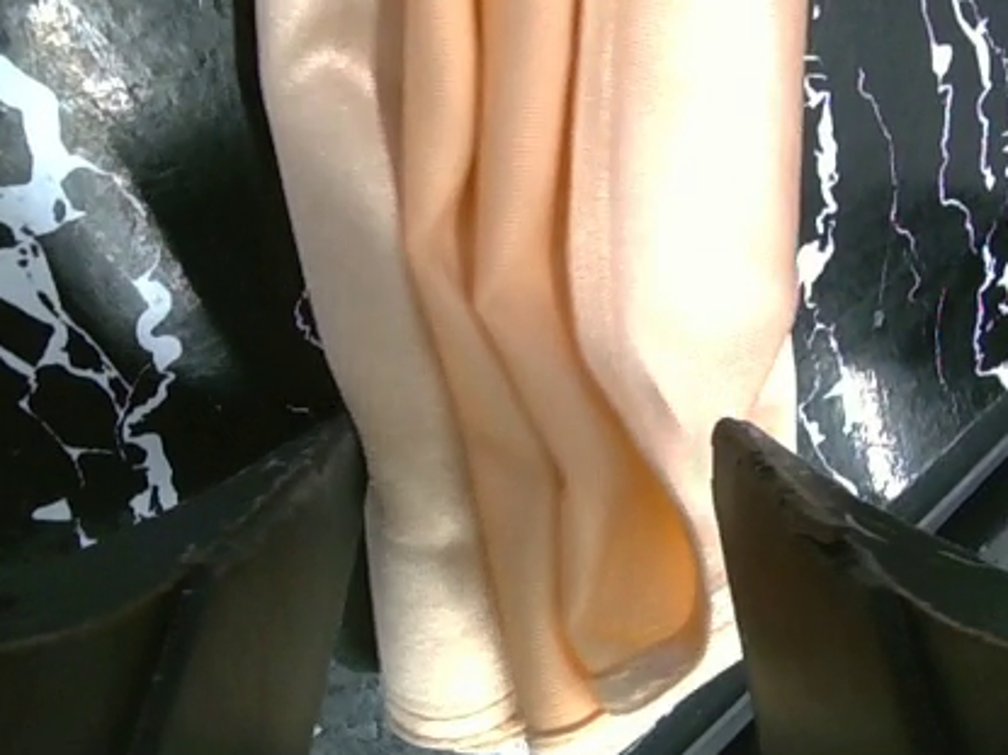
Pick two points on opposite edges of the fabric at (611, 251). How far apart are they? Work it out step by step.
Real span ≈ 8.1 cm
Edges: (299, 251), (793, 251)
Apparent span = 793 - 299 = 494 px
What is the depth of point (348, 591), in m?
0.160
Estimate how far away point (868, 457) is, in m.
0.233
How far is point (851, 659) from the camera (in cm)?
8.4
